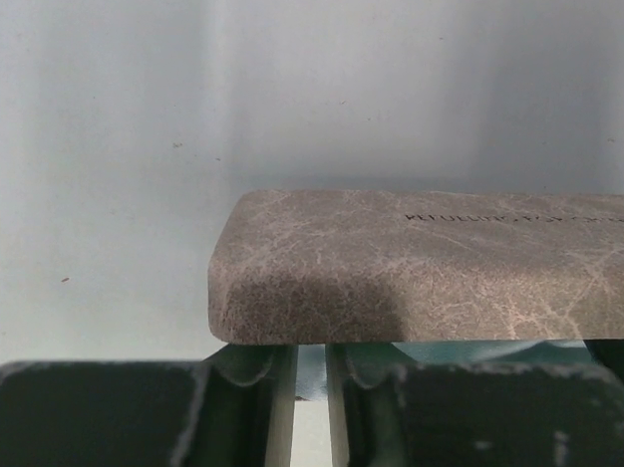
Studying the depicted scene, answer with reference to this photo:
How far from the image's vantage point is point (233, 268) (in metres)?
0.076

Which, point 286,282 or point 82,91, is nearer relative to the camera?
point 286,282

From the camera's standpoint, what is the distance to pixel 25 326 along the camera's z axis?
0.158 meters

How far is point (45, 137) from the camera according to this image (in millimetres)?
146

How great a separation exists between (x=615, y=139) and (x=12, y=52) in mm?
235

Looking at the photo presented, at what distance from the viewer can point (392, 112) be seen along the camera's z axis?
151mm

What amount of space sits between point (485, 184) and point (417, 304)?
0.333 feet

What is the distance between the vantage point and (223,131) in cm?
14.9

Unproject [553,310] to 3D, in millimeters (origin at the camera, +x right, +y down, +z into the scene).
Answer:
(50, 16, 78)

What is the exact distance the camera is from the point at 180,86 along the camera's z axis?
14.6 cm

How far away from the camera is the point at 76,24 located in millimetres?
141

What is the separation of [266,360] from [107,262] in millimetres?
108

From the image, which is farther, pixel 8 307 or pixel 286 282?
pixel 8 307

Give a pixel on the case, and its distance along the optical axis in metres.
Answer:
(422, 265), 0.077 metres

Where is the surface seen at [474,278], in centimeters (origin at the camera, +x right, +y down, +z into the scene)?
(3.2, 0.9, 7.6)

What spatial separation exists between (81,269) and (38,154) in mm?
46

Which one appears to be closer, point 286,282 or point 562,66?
point 286,282

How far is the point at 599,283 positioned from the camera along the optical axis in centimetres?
7.7
